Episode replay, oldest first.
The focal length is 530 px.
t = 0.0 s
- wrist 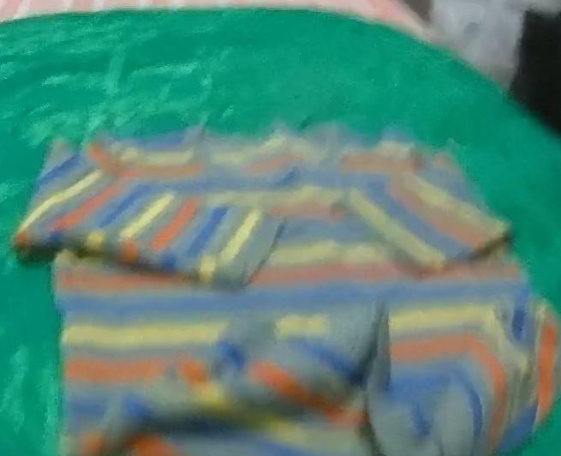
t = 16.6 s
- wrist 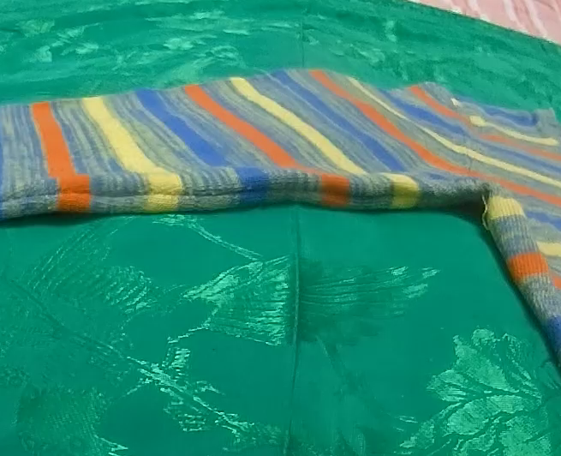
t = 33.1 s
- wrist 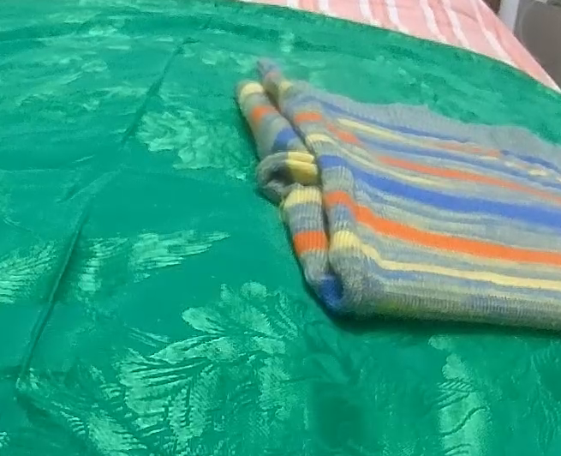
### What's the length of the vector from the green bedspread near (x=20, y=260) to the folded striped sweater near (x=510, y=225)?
17.9 cm.

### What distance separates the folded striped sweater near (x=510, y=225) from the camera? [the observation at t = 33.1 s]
19.9 cm.

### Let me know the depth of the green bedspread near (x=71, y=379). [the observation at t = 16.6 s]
10.3 cm.

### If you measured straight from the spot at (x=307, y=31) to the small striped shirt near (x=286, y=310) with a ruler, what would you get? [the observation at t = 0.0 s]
72.1 cm.

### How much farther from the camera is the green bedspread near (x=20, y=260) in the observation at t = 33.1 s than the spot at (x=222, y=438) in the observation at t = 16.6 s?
4.5 cm.

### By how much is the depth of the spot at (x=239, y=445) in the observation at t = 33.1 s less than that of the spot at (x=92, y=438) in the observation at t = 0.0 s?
13.3 cm.

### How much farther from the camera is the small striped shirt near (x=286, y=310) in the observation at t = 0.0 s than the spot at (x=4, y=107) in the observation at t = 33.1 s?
8.0 cm.

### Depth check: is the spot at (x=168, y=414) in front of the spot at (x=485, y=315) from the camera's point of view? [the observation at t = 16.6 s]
Yep.

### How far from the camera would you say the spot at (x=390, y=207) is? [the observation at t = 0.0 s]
45.3 cm.

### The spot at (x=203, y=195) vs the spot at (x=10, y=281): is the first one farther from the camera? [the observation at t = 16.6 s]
Yep.

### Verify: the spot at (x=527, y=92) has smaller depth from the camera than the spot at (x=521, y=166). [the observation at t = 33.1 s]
Nope.

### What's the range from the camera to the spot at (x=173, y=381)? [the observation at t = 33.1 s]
11.6 cm.

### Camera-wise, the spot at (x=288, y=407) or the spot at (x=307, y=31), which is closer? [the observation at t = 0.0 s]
The spot at (x=288, y=407).

